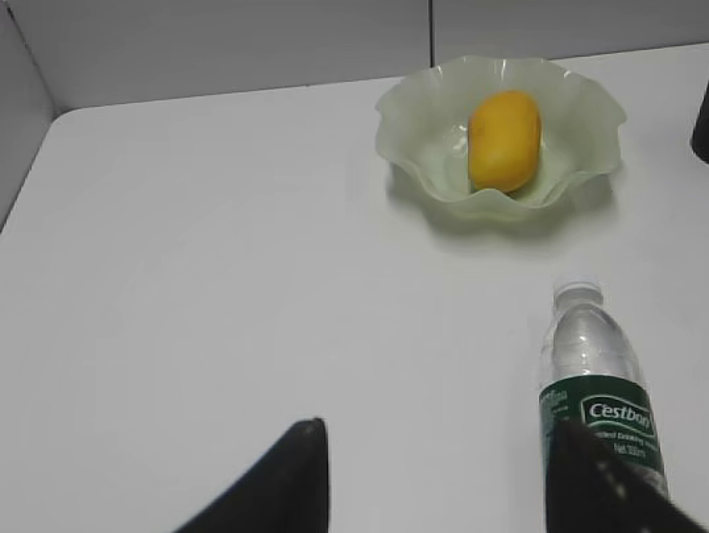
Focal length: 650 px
[request] Operator check: the bottle left or right of TCP?
[reply] Right
[request] In the approach direction, what's the distance between the fingertips and the bottle (inches)?
[reply] 8.6 inches
